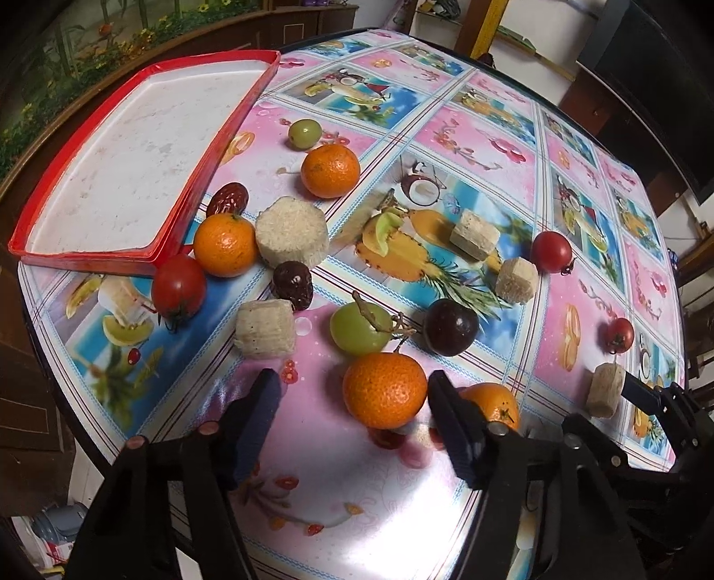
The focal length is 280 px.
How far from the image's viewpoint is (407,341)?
136 mm

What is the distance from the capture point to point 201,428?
6.9 cm

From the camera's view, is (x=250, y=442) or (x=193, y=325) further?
(x=193, y=325)

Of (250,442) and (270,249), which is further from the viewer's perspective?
(270,249)

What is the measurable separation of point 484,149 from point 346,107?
141mm

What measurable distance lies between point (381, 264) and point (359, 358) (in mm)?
63

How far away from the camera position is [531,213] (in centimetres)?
19.2

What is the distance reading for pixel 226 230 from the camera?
11.5 cm

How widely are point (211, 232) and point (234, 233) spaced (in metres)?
0.01

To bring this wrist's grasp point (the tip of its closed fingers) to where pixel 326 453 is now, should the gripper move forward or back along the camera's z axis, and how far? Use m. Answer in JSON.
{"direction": "back", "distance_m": 0.023}

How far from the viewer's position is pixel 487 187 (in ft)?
0.64

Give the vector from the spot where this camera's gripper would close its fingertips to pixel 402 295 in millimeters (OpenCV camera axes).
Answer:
(26, -38, 14)

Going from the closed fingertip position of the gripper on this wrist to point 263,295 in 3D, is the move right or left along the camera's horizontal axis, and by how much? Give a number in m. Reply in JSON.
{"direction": "left", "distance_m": 0.046}

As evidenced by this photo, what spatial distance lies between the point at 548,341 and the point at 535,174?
189 millimetres

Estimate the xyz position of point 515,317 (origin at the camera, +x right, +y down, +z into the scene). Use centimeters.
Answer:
(10.0, 1.0, 14.9)

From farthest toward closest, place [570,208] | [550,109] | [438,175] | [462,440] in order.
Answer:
[550,109], [570,208], [438,175], [462,440]

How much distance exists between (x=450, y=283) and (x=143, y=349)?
0.567 ft

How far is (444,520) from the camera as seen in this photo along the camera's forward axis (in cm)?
9.7

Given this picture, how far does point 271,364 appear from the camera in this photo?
122 millimetres

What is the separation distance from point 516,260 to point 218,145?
7.95 inches

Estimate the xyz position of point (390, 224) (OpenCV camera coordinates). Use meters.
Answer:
(0.022, -0.047, 0.162)

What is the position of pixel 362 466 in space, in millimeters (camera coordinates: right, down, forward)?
(4, 73, 107)

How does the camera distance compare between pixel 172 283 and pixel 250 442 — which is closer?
pixel 250 442

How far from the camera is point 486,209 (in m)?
0.18

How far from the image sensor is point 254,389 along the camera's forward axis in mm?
92

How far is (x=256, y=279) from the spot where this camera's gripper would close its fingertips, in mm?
69

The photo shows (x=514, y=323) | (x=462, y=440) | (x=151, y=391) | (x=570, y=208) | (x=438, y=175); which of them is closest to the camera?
(x=462, y=440)
